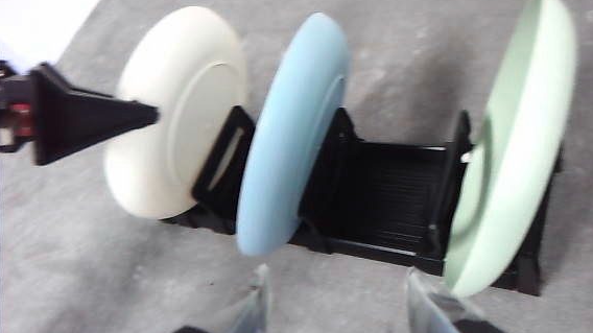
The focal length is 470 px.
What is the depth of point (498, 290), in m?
0.361
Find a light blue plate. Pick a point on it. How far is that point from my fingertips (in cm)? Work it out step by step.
Where the fingertips would meet: at (338, 282), depth ≈ 13.4 cm
Light blue plate: at (306, 93), depth ≈ 29.8 cm
Ahead = object depth − fingertip depth = 29.8 − 13.4 = 16.4 cm
Right of the fingertips ≈ -2.1 cm
Down from the fingertips ≈ -8.8 cm
Distance = √(ahead² + right² + down²) = √(16.4² + (-2.1)² + (-8.8)²) = 18.7 cm
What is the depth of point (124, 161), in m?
0.361
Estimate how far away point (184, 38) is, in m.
0.378
